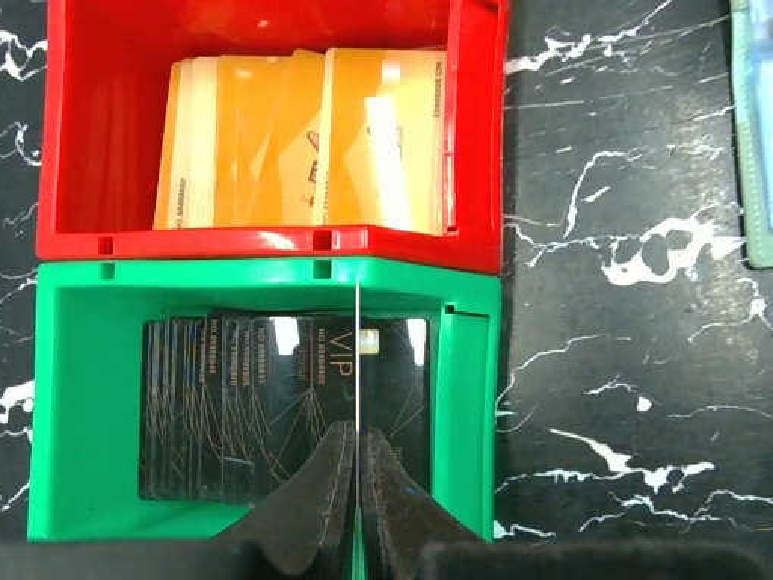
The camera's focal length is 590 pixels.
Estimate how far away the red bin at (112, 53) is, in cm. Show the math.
Physical span ~ 18.2 cm
Edge pixels: (46, 123), (502, 137)
Span in pixels = sqrt((502 - 46)**2 + (137 - 123)**2) = 456 px
Depth = focal length * physical span / span in pixels = 590 * 18.2 / 456 = 23.5 cm
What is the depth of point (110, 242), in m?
0.228
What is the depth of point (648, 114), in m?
0.245
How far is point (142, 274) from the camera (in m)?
0.222
